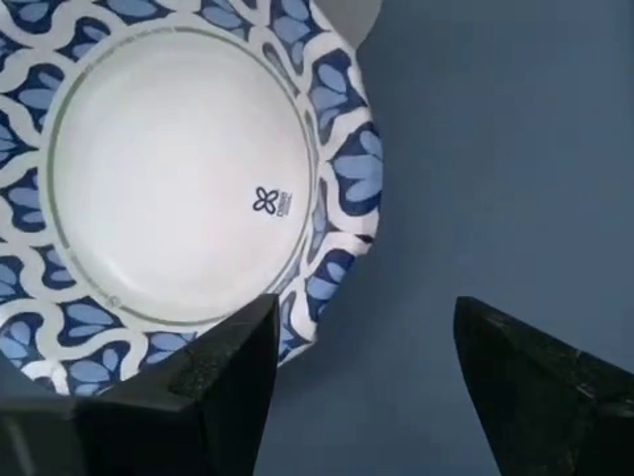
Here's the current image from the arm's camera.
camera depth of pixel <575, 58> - 7.7 in
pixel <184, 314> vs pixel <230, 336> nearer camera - pixel <230, 336>
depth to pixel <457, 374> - 6.8 in
